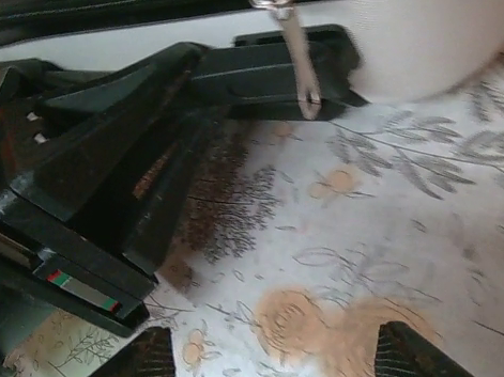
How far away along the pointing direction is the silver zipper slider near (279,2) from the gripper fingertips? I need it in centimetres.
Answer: In the gripper's forward direction, the gap from the tips to the silver zipper slider near (279,2) measures 6.5 centimetres.
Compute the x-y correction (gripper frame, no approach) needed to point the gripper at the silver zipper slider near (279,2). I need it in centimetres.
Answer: To center the silver zipper slider near (279,2) on the tool axis, the gripper moves 0.2 centimetres right and 7.0 centimetres up.
